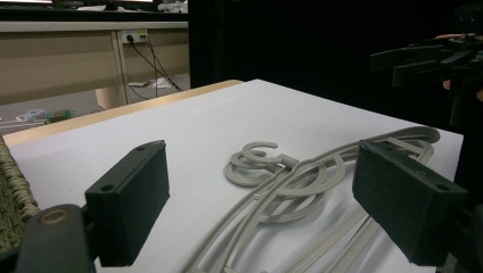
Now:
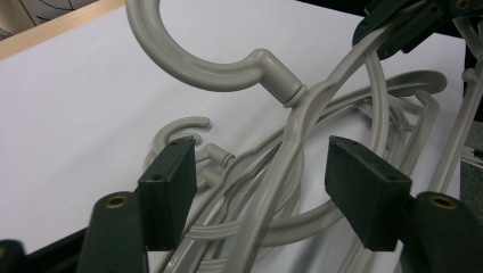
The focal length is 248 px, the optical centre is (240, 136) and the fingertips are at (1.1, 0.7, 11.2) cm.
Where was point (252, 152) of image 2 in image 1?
[311, 161]
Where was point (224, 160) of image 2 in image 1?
[293, 163]
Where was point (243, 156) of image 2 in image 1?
[304, 162]
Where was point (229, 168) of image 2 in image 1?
[296, 167]
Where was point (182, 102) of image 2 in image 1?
[256, 135]
